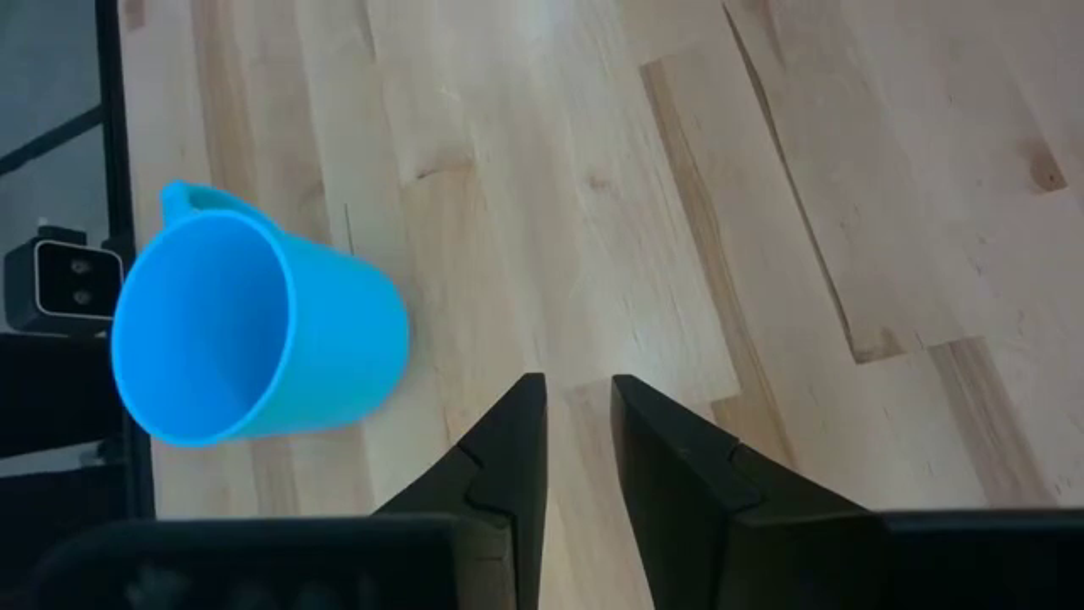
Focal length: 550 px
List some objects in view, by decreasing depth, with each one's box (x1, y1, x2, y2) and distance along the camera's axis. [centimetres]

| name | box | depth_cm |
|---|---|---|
| black power outlet box | [3, 225, 124, 336] | 29.1 |
| blue plastic cup | [112, 183, 410, 446] | 24.8 |

